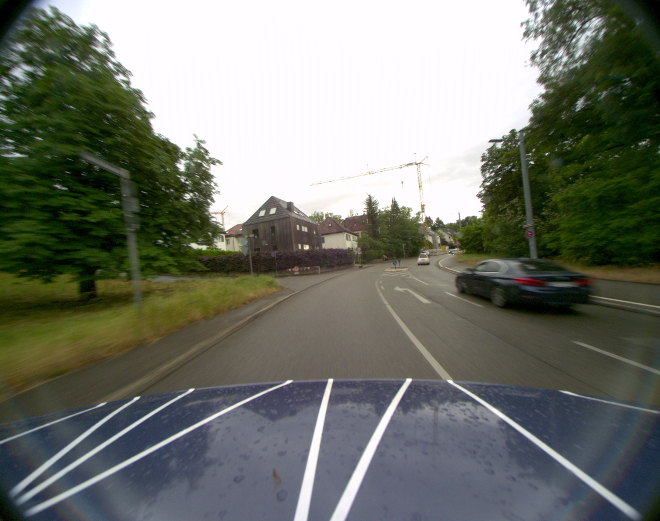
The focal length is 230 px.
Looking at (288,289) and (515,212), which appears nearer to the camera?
(288,289)

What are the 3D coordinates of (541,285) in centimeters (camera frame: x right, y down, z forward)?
(482, 52, 532)

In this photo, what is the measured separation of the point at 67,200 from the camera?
366 inches

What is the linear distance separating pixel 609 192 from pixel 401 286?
462 inches

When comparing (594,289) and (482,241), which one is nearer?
(594,289)

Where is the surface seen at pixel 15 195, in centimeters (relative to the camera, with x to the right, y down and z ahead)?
(-995, -214, 731)

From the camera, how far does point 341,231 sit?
1915 inches

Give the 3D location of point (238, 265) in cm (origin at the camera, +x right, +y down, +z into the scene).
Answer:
(-1138, 34, 2853)

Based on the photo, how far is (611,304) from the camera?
4677mm

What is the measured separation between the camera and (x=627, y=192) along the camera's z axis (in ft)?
38.8

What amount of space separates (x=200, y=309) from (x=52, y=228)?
7.01m

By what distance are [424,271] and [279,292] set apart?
1664cm

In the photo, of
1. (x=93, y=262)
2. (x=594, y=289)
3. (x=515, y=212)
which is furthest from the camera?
(x=515, y=212)

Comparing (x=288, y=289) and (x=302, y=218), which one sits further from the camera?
(x=302, y=218)

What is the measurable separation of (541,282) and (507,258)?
64.5 feet

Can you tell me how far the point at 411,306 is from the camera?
26.2 ft

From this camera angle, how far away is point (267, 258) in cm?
2696

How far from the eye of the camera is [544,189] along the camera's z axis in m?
23.4

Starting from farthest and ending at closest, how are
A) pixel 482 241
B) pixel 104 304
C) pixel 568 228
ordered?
pixel 482 241
pixel 568 228
pixel 104 304

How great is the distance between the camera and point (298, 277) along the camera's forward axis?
80.8 feet

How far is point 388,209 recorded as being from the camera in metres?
79.6

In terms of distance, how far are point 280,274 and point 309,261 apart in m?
3.75

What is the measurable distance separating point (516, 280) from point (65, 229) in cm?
1563
